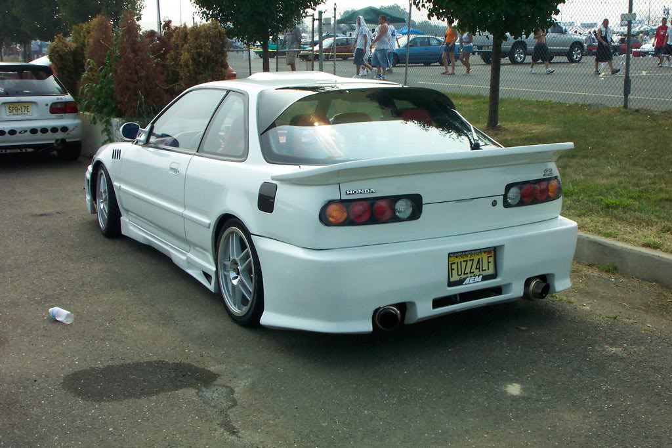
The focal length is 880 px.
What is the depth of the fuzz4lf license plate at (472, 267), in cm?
428.8
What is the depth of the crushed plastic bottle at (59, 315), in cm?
486.8
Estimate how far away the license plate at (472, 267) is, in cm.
428.8
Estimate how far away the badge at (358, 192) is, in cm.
402.9
